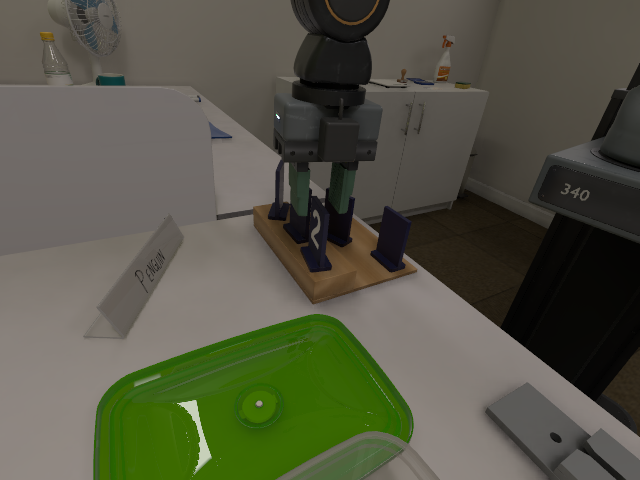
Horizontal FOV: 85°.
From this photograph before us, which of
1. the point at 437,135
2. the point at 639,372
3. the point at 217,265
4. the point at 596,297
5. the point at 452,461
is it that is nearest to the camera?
the point at 452,461

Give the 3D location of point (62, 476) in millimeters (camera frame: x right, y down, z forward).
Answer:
(-183, 168, 247)

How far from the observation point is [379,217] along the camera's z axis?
222.7 centimetres

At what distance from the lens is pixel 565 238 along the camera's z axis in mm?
790

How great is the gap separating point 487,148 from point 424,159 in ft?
2.91

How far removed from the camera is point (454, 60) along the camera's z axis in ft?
7.97

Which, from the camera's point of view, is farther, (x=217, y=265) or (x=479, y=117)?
(x=479, y=117)

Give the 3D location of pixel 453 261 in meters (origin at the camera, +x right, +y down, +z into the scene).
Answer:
(0.740, 0.119, 1.920)

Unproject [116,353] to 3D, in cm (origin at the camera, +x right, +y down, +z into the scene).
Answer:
(-19.9, 11.1, 33.9)

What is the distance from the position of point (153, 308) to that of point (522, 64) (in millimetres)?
2774

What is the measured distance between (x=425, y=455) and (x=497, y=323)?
1.43 m

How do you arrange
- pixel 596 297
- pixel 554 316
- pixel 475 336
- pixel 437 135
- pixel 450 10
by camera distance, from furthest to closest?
pixel 450 10, pixel 437 135, pixel 554 316, pixel 596 297, pixel 475 336

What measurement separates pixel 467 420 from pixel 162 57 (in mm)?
1849

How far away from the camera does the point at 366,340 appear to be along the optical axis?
37.9 centimetres

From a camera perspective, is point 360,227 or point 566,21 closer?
point 360,227

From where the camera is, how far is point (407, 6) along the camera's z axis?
6.769ft

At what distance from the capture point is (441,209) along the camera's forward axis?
2.50 metres

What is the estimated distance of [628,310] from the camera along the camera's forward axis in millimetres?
734

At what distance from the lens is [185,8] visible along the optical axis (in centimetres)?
155.4

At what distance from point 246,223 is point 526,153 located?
2476 millimetres

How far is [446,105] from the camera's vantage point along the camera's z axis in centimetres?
197.3

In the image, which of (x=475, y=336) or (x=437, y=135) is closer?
(x=475, y=336)

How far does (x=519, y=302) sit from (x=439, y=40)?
2.04m
